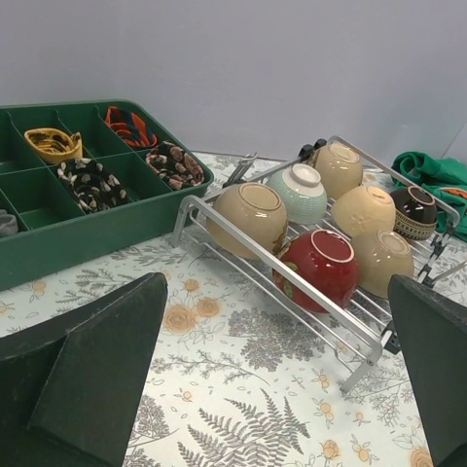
Is the red bowl near [319, 255] positioned to the left or right of the gripper in this frame?
=> Right.
What's the distance between the gripper's fingertips and the beige bowl near [252, 206]? In meters, please.
=> 0.353 m.
Along the approach direction, how far must the gripper still advance to reach the red bowl near [319, 255]? In meters, please.
=> 0.192 m.
